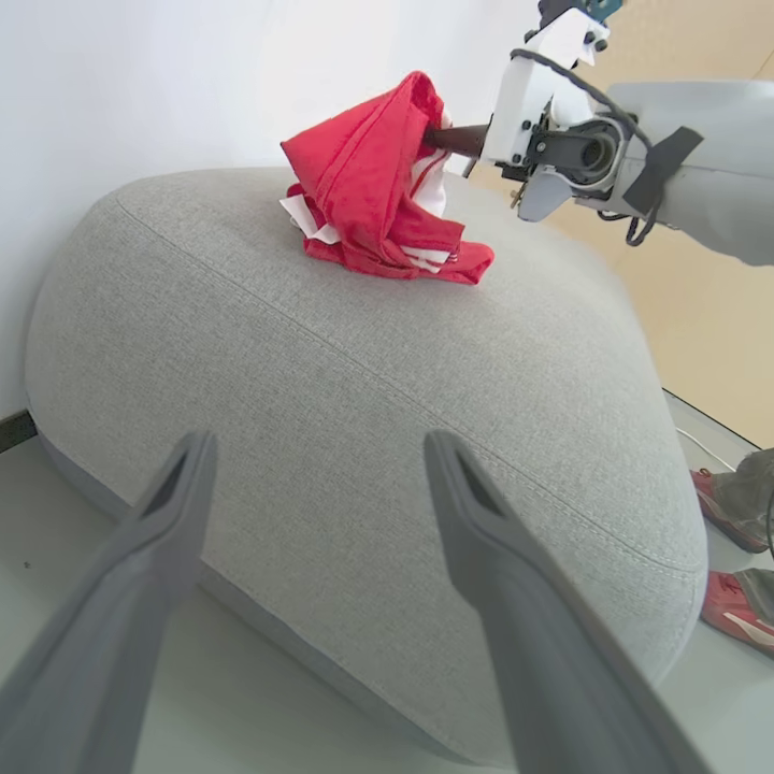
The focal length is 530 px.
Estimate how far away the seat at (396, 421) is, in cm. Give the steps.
Real span ≈ 51.2 cm
Edges: (103, 198), (686, 643)
Span in the image = √((686 − 103)² + (643 − 198)²) = 733 px
Depth = focal length × real span ÷ span in the image = 530 × 51.2 ÷ 733 = 37.0 cm
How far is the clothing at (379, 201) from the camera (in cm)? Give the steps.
Real span ≈ 13.0 cm
Edges: (349, 109), (405, 279)
Span in the image = √((405 − 349)² + (279 − 109)²) = 179 px
Depth = focal length × real span ÷ span in the image = 530 × 13.0 ÷ 179 = 38.5 cm
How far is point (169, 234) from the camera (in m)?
0.387
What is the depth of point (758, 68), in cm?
135.9
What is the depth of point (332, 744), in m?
0.442
